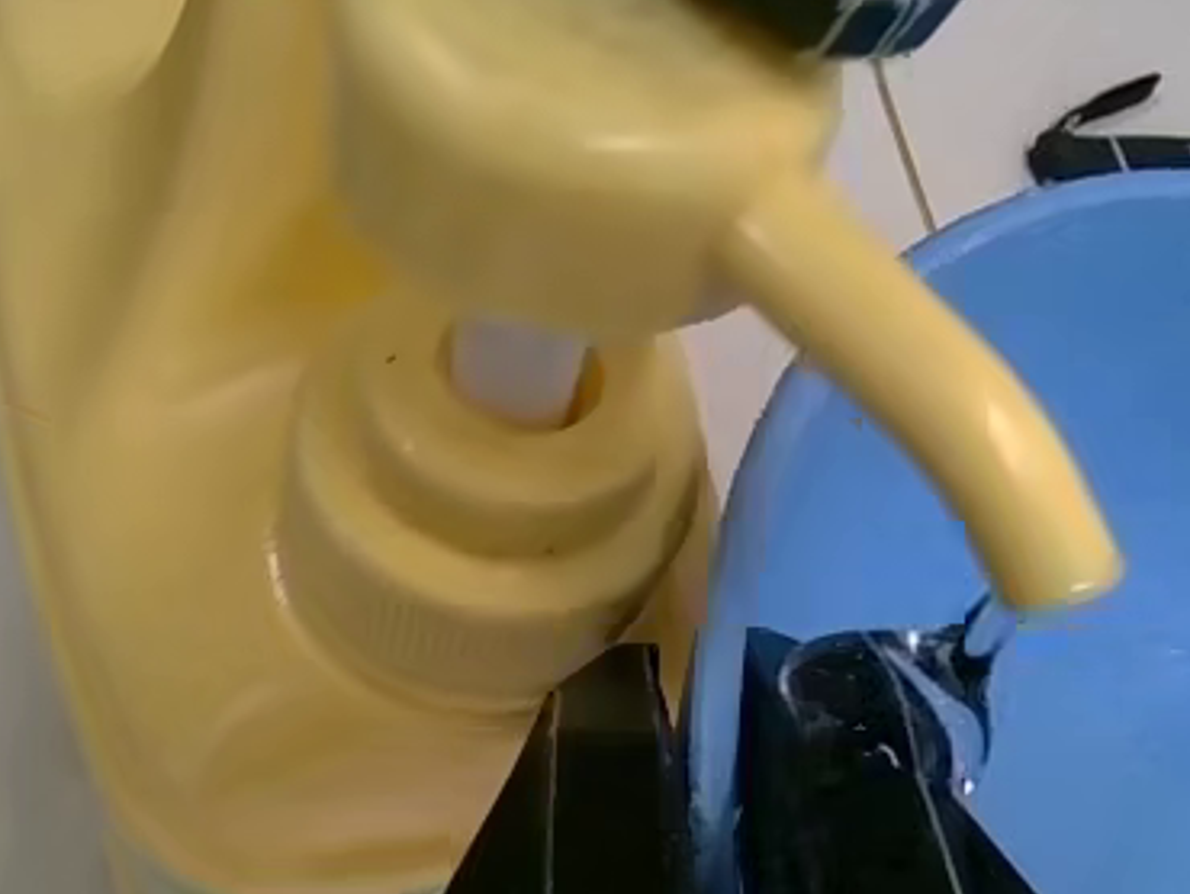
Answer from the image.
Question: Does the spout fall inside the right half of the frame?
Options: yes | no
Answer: yes

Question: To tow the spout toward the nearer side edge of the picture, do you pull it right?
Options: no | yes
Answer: yes

